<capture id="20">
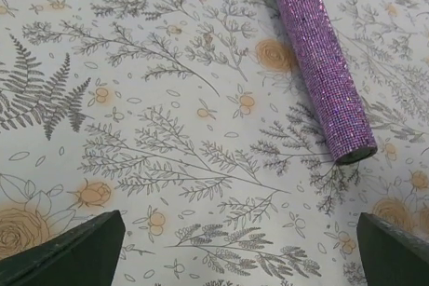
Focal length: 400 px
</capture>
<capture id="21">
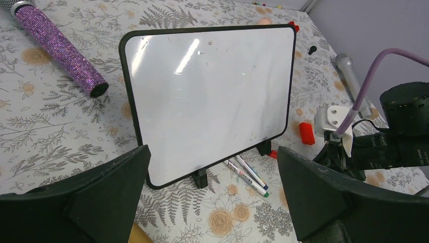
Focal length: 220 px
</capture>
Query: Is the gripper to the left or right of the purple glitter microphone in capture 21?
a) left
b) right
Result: b) right
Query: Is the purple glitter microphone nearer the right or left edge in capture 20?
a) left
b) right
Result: b) right
